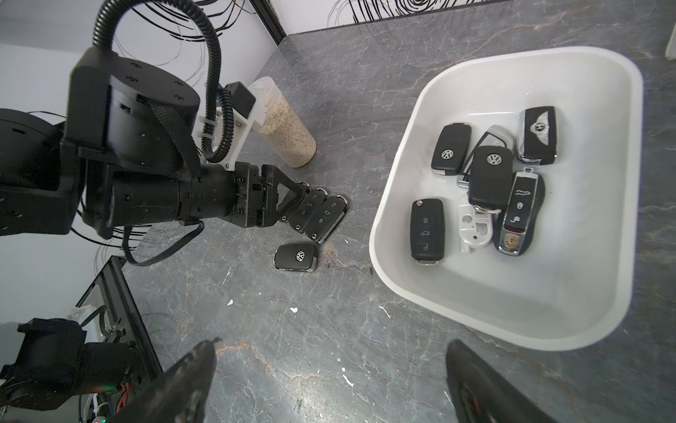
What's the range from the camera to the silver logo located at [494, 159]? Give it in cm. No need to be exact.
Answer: Somewhere near 23 cm.
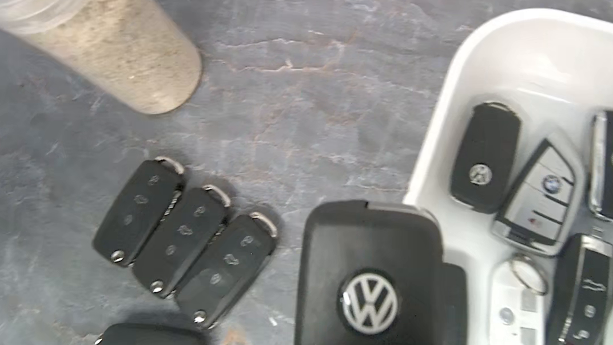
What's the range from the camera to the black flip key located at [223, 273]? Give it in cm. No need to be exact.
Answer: Somewhere near 23 cm.
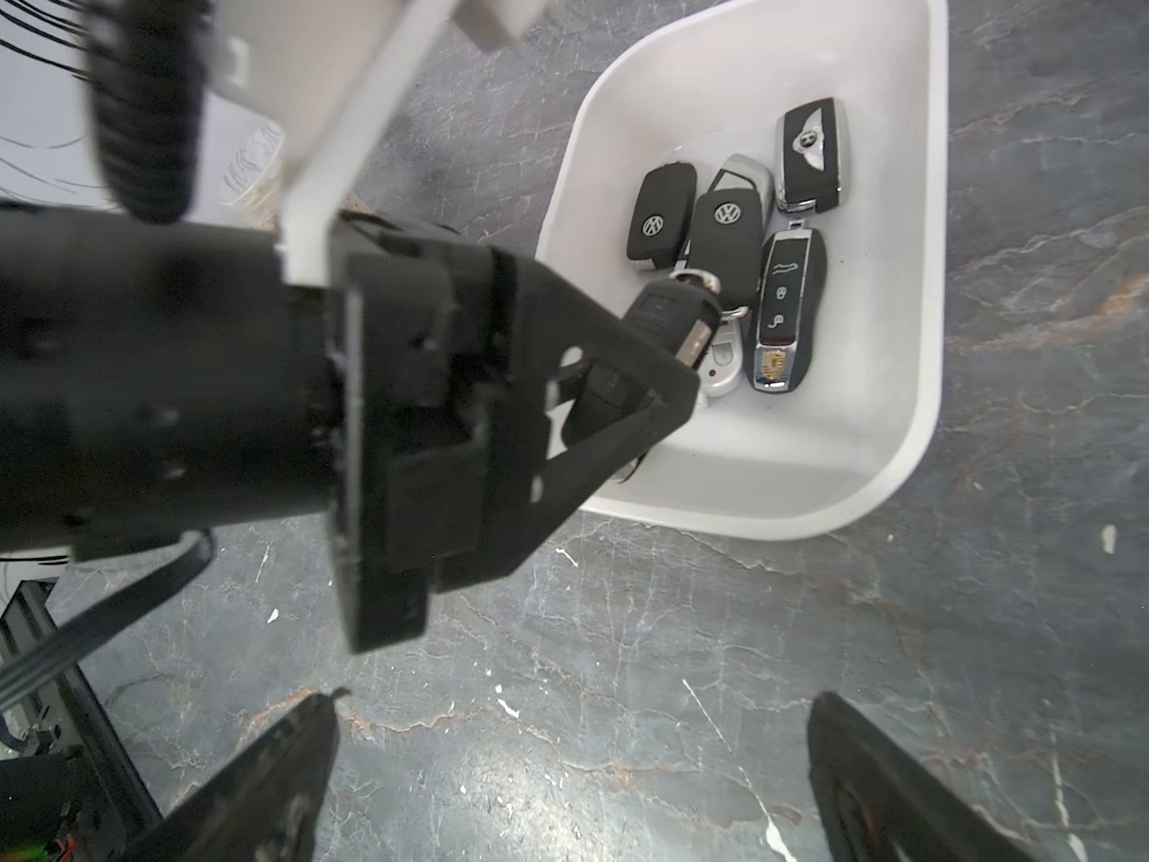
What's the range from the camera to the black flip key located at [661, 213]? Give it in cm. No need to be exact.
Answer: Somewhere near 28 cm.
